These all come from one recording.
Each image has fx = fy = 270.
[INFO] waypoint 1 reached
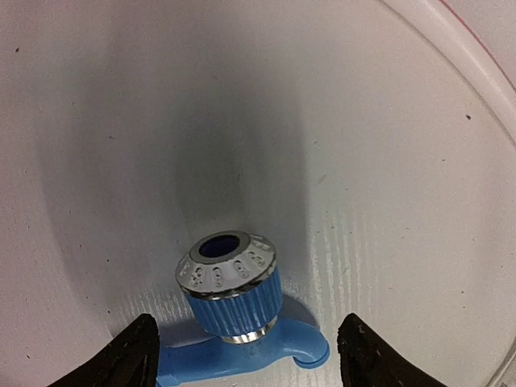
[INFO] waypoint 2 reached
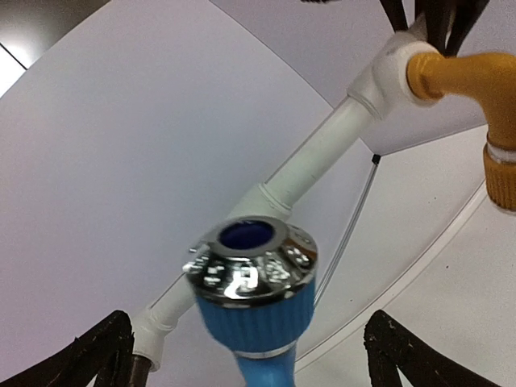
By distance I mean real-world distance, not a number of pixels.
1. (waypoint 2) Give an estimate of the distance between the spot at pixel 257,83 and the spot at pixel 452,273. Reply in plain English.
From the spot at pixel 257,83 to the spot at pixel 452,273 it is 644 mm.
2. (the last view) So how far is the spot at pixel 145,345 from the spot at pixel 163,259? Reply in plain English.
Going straight from the spot at pixel 145,345 to the spot at pixel 163,259 covers 365 mm.
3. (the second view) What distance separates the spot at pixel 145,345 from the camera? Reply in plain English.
The spot at pixel 145,345 is at a depth of 197 mm.
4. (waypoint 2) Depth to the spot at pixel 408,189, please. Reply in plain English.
The range from the camera to the spot at pixel 408,189 is 616 mm.
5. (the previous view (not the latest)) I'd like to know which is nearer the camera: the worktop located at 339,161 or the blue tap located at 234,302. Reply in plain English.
Between the worktop located at 339,161 and the blue tap located at 234,302, the lens is nearest to the blue tap.
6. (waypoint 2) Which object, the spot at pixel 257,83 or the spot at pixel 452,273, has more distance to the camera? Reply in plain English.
Of the spot at pixel 257,83 and the spot at pixel 452,273, the one farther from the camera is the spot at pixel 257,83.
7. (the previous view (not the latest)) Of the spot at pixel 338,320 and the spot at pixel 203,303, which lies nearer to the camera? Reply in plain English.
The spot at pixel 338,320 and the spot at pixel 203,303 differ in depth, and the closer of them is the spot at pixel 203,303.
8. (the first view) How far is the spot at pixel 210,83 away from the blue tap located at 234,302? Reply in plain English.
The distance of the spot at pixel 210,83 from the blue tap located at 234,302 is about 93 mm.
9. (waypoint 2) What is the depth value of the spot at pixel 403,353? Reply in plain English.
From the lens, the spot at pixel 403,353 is about 66 mm away.
